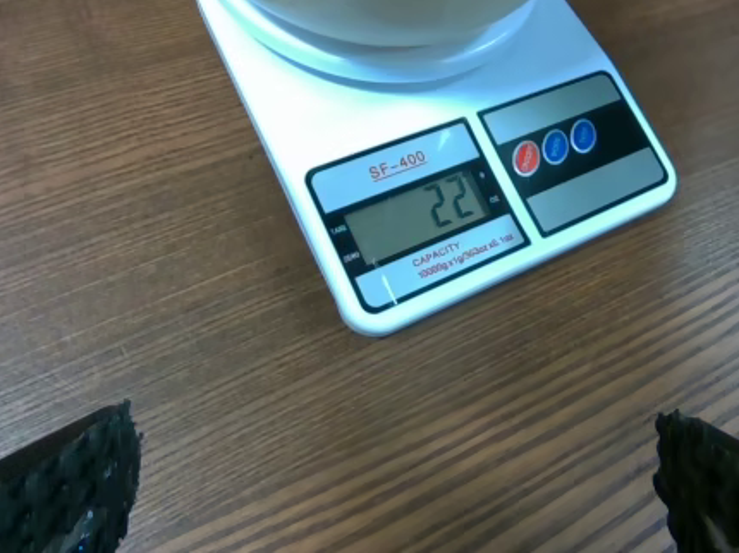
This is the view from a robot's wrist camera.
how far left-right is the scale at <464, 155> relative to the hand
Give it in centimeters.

Right 2.1 cm.

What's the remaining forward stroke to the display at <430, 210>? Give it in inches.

~4.6 in.

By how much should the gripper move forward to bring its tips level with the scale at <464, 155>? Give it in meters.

~0.136 m.

